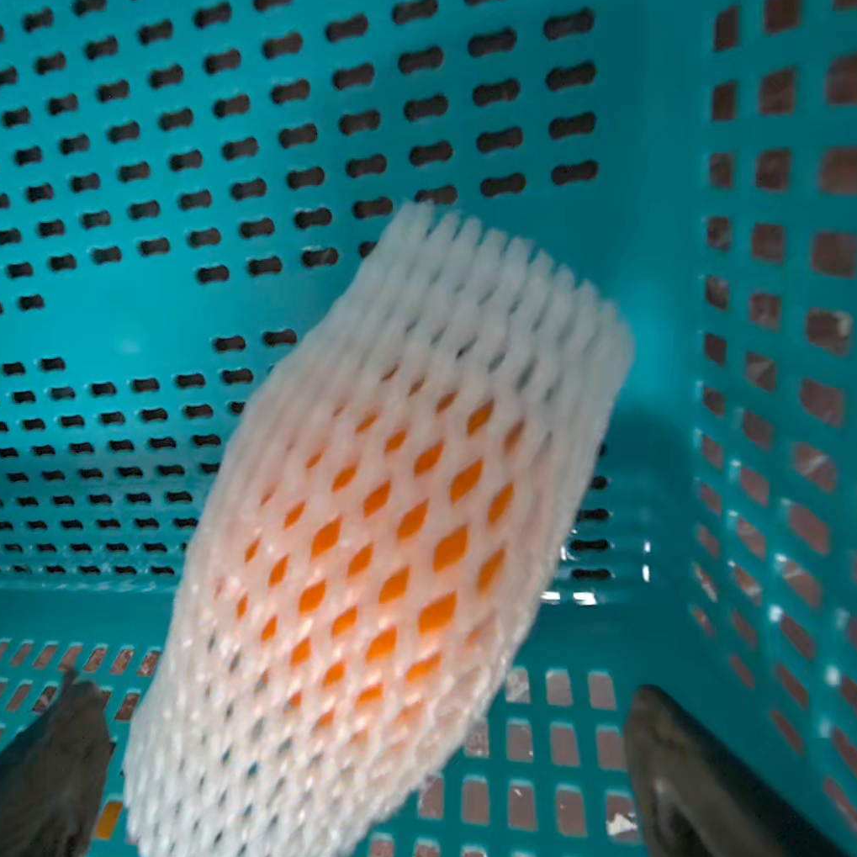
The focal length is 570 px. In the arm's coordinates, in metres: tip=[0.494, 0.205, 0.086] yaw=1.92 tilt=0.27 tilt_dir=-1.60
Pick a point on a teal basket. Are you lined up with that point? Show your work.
Teal basket: pixel (50, 126)
Spot straight below the gripper: (369, 687)
Offset right in the image ≈ -0.102 m
Offset up in the image ≈ 0.086 m
Image right, in the arm's axes = (cos(yaw), sin(yaw)) = (cos(1.92), sin(1.92)) = (-0.342, 0.940)
Image up, in the arm's axes = (-sin(yaw), cos(yaw)) = (-0.940, -0.342)
Move = offset right × image right + offset up × image up = -0.102 × (-0.342, 0.940) + 0.086 × (-0.940, -0.342) = (-0.046, -0.125) m
Goal = tip + move = (0.494, 0.205) + (-0.046, -0.125) = (0.448, 0.080) m
Length of the move = √((-0.046)² + (-0.125)²) = 0.133 m
Lined up (within 0.02 m)? 0.133 ≥ 0.02, so no
